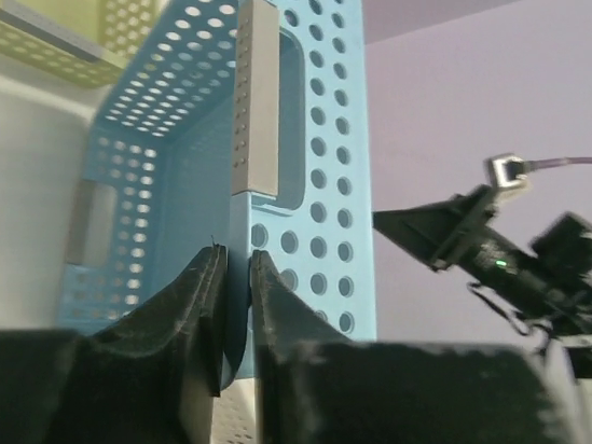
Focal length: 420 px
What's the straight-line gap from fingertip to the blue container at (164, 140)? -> 8.9 inches
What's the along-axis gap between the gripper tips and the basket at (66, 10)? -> 12.6 inches
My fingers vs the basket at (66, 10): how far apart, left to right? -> 7.0 inches left
